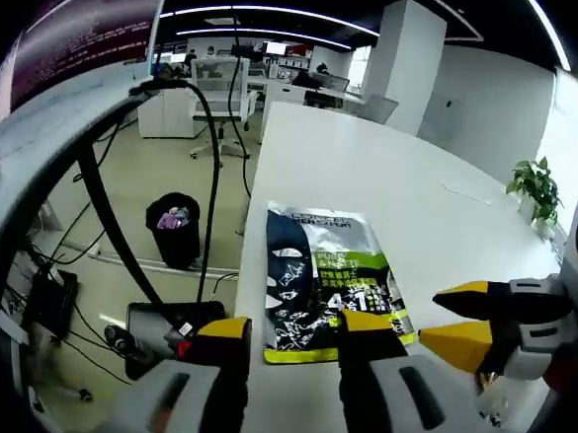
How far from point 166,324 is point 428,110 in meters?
4.196

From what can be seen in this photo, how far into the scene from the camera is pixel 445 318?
0.474 ft

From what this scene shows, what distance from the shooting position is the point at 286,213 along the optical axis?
220 millimetres

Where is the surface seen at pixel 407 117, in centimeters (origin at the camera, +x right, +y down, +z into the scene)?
(167.2, -140.1, 235.9)

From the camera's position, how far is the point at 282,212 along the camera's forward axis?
0.723 feet

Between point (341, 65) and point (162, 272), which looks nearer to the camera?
point (162, 272)

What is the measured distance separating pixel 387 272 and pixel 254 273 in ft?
0.405

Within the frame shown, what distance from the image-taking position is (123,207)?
1.176m

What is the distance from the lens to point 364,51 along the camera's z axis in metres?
3.557

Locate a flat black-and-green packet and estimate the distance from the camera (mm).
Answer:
[328,282], 162 mm

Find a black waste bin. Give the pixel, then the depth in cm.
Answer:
(173, 228), 83.1 cm

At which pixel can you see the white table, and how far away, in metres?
[395, 179], 0.366 metres

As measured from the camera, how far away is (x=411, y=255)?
0.205m

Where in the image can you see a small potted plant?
[536,187]

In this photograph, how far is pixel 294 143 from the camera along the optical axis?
1.319ft

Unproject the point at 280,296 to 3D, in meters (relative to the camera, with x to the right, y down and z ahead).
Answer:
(-0.007, 0.059, 0.147)

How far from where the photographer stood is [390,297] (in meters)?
0.158

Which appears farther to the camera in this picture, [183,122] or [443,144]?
[443,144]

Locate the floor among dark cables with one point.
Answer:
(207, 159)

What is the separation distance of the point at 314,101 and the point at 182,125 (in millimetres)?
1655

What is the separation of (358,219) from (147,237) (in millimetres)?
1243

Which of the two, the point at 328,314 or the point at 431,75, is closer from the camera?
the point at 328,314
